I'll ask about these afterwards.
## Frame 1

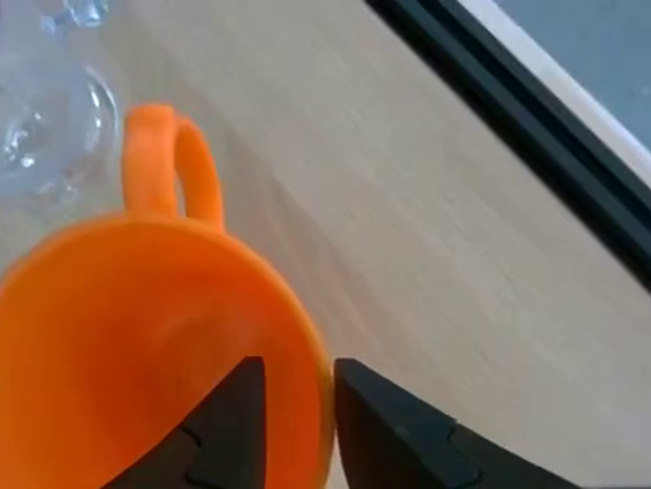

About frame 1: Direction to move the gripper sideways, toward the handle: left.
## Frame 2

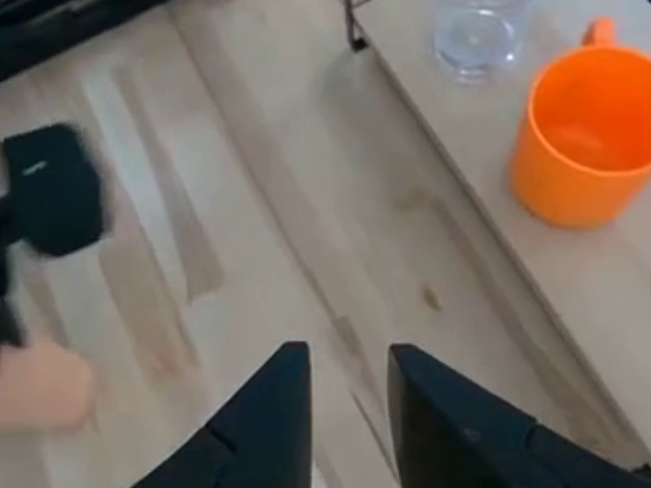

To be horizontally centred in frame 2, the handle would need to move left.
